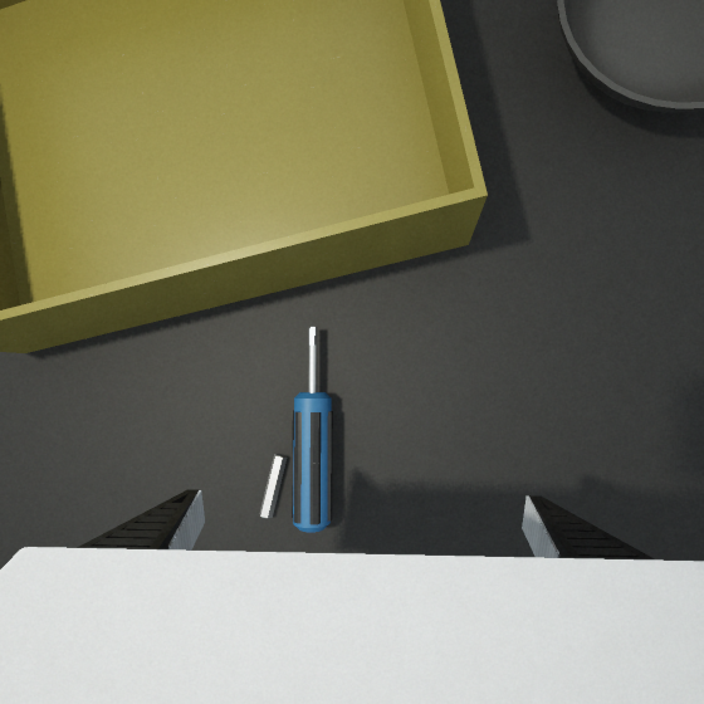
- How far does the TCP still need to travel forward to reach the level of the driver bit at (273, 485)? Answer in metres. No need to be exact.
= 0.09
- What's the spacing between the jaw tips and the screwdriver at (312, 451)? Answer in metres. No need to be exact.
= 0.09
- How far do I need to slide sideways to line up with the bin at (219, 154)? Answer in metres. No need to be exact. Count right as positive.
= -0.09
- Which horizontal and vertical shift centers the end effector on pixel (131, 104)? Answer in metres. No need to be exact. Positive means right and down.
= (-0.14, -0.15)
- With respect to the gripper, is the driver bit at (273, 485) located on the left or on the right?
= left
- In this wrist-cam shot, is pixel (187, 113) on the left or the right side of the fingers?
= left
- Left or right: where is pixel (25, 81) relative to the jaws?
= left
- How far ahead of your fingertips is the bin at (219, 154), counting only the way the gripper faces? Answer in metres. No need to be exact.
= 0.17
